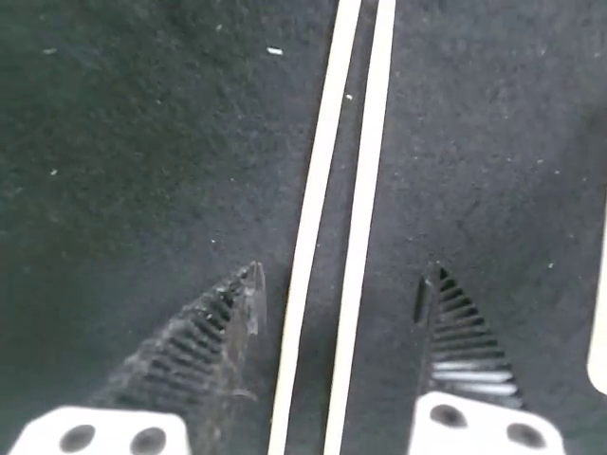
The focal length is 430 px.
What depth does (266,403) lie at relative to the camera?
0.162 meters

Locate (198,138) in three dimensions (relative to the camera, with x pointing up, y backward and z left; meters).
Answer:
(0.025, -0.130, 0.030)

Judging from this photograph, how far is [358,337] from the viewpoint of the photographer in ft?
0.511

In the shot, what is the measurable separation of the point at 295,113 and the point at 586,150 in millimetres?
96

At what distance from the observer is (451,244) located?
147 millimetres

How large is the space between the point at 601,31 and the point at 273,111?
10.2cm

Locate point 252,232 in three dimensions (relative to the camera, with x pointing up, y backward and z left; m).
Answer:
(-0.003, -0.140, 0.015)

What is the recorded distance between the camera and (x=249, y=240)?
0.462 ft

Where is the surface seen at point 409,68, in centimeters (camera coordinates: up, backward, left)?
(4.6, -12.9, -3.3)

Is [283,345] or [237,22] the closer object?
[237,22]

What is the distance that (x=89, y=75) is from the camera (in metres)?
0.122

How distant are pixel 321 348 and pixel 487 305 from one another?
0.203 ft

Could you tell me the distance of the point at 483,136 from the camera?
0.136 metres

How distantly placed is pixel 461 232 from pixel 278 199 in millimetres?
63

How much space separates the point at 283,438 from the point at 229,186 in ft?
0.333

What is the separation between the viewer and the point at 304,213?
139mm

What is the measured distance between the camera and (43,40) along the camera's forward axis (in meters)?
0.118

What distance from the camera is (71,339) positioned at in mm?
147

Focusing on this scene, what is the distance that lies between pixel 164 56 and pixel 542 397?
0.608 ft
